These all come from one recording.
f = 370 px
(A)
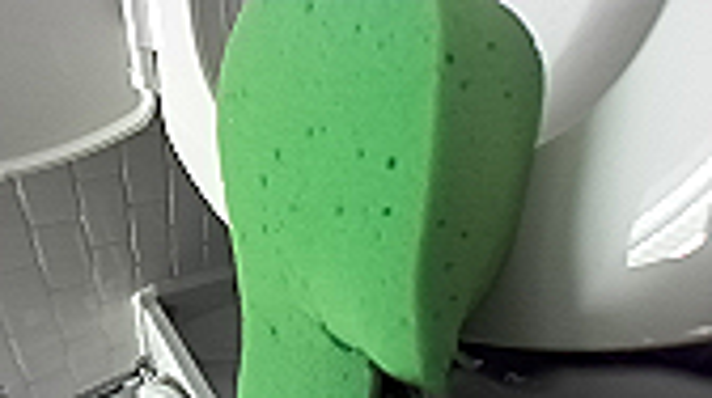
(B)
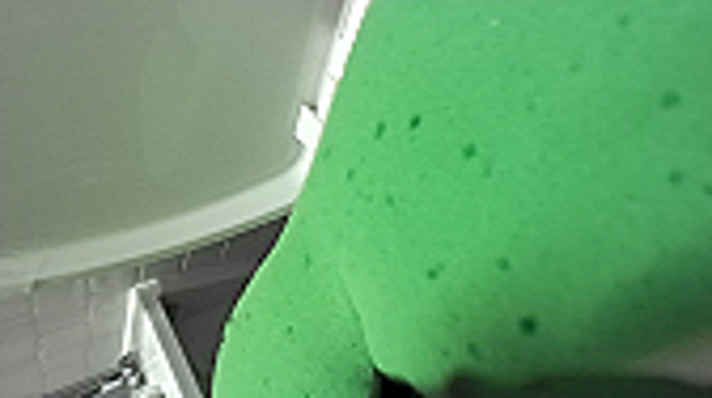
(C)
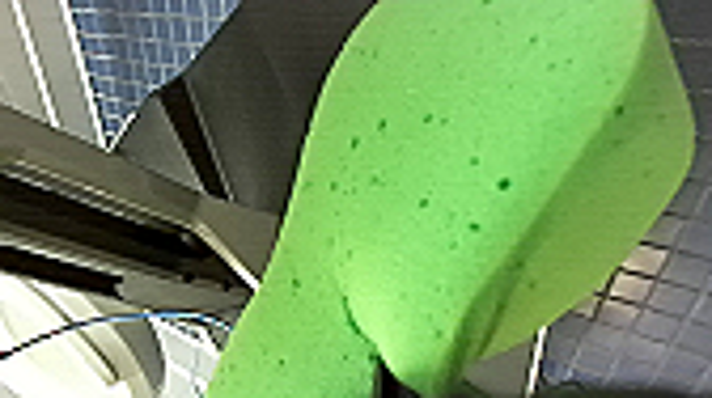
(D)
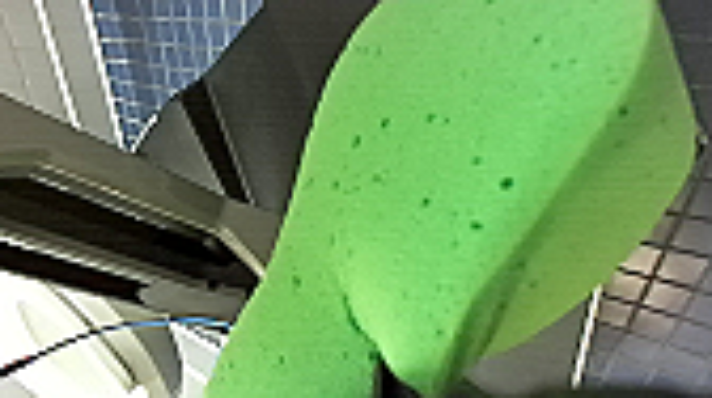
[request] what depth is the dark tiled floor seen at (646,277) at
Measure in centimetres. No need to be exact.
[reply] 48 centimeters
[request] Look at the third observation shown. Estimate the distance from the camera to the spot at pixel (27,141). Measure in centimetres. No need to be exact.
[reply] 21 centimeters
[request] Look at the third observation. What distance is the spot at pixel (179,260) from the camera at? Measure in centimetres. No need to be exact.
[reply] 28 centimeters
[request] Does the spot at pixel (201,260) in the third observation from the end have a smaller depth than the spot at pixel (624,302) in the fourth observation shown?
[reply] nope
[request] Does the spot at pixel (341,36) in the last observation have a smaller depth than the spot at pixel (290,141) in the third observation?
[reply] yep
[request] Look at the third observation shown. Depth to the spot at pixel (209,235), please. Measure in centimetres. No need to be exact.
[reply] 28 centimeters
